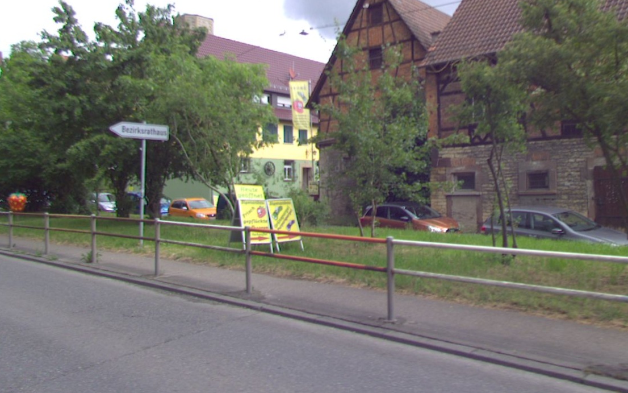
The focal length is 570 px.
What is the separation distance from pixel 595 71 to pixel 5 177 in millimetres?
27868

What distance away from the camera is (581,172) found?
60.2 feet

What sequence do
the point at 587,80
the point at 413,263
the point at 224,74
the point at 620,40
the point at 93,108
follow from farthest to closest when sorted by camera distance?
the point at 93,108 → the point at 224,74 → the point at 413,263 → the point at 587,80 → the point at 620,40

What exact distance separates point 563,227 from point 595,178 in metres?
5.75

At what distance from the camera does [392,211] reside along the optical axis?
1865cm

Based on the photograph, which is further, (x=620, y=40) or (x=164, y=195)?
(x=164, y=195)

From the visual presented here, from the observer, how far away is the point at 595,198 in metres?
18.0

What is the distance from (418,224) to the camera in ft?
56.6

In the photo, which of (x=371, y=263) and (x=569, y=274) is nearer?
(x=569, y=274)

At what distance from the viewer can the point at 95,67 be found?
63.9 ft

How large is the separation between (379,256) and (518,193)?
40.6 ft

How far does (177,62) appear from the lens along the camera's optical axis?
592 inches

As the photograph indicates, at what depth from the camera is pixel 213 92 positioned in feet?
46.5

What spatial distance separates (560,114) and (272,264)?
17.0ft

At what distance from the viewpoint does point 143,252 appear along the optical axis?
12.6m

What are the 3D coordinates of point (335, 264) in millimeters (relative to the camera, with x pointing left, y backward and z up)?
(-378, -9251, -1063)

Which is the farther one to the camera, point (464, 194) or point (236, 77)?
point (464, 194)

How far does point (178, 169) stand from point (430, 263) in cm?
1220

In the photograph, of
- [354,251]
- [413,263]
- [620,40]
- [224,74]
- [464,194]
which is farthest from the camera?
[464,194]

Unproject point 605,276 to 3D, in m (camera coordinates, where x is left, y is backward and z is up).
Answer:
(-4.11, -7.60, -1.11)

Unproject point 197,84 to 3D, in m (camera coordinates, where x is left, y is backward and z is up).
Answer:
(2.70, -13.75, 2.56)

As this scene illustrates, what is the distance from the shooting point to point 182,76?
55.0ft

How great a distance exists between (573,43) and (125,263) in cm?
859
